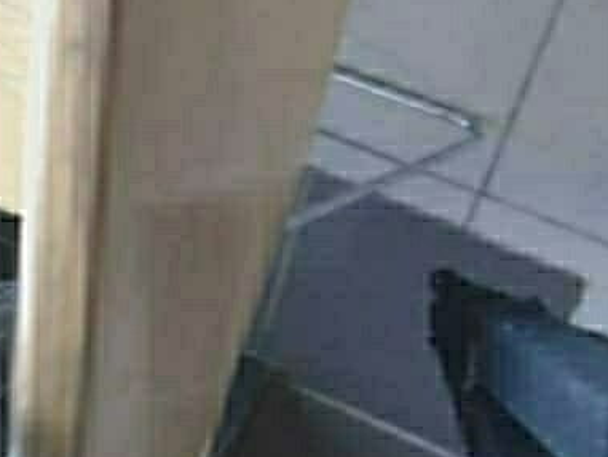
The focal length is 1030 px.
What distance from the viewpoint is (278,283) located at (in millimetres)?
1115

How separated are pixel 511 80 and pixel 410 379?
0.366m

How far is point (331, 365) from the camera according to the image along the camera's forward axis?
1.150 m

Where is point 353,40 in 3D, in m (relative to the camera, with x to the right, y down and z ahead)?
(0.045, -0.171, 0.953)

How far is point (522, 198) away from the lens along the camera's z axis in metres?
0.973

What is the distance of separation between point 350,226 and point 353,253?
0.106 ft

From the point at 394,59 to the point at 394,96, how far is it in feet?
0.115

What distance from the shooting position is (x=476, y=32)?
907 mm

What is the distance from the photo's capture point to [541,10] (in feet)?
2.881

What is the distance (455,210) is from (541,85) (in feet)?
0.502

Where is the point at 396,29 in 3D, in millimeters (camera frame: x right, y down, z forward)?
(82, -177, 930)

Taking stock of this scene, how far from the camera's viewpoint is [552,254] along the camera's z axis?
99.3 cm

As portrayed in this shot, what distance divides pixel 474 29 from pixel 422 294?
0.951 ft

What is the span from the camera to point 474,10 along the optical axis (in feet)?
2.945

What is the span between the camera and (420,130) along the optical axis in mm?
972

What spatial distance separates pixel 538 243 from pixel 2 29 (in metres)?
0.596

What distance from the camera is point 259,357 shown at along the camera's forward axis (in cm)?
117.6

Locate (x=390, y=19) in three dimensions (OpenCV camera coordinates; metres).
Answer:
(0.076, -0.185, 0.927)
